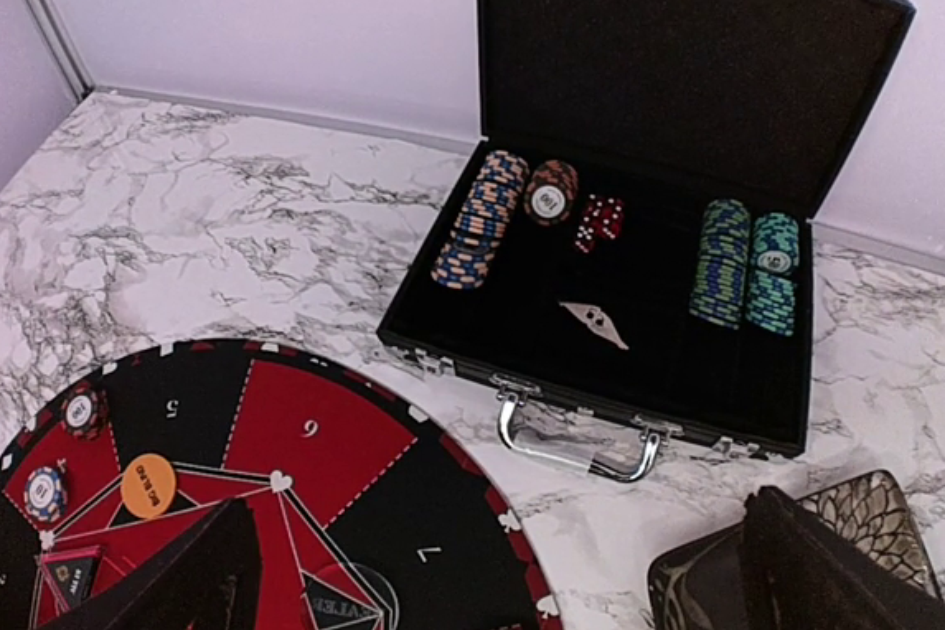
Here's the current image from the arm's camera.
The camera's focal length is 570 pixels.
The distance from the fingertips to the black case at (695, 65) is 36.5 cm.
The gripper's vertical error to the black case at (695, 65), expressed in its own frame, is 3.9 cm up.
